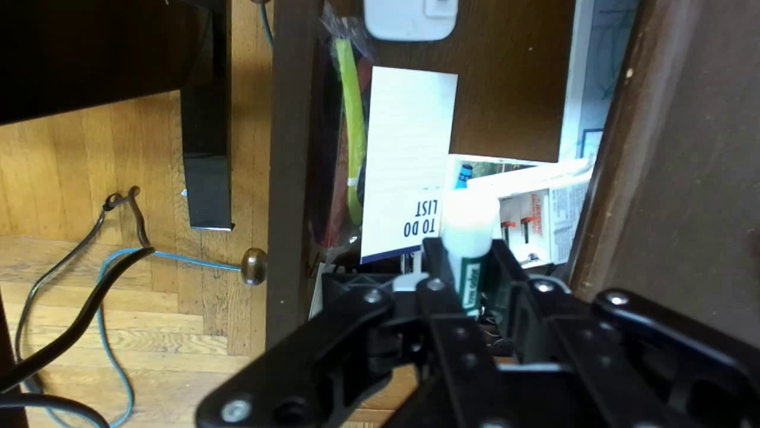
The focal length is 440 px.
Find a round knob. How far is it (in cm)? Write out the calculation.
Location: (254, 257)
Endpoints: (254, 248), (254, 285)
Apparent span = 285 - 248 = 37 px
Physical span: about 2.6 cm
Depth = focal length * physical span / apparent span = 440 * 2.6 / 37 = 30.9 cm
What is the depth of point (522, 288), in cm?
12.7
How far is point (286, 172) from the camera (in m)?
0.24
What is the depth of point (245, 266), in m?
0.30
